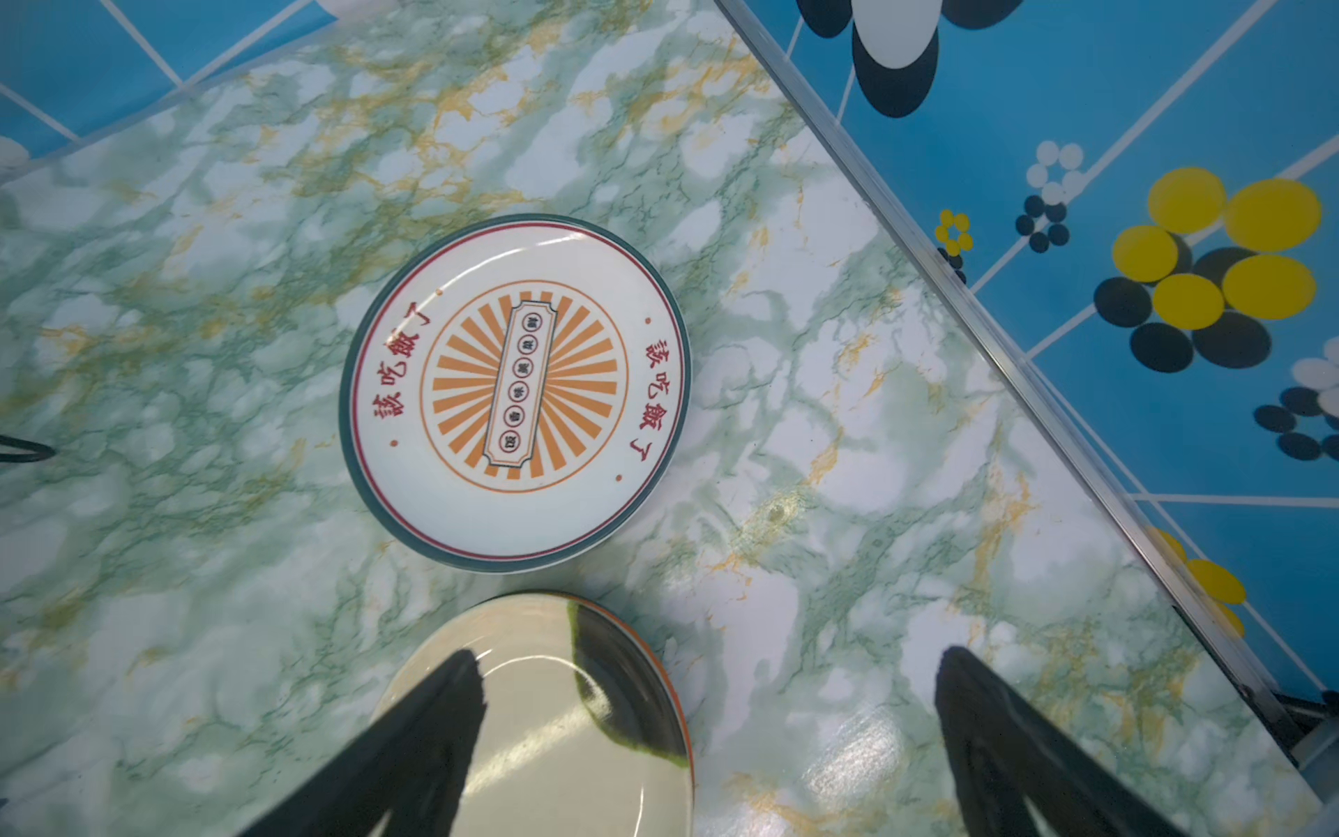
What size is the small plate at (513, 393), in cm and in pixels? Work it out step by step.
Real span ~ 17.9 cm
Edge pixels: (456, 565), (572, 219)
Span in the image = sqrt((572 - 456)**2 + (565 - 219)**2) = 365 px
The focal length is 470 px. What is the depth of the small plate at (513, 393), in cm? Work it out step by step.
Distance from the camera = focal length * real span / span in the image = 470 * 17.9 / 365 = 23.0 cm
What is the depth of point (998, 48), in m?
0.251
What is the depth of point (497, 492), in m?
0.238
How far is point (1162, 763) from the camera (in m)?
0.232
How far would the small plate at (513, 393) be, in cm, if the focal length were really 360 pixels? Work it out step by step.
Distance from the camera = focal length * real span / span in the image = 360 * 17.9 / 365 = 17.7 cm
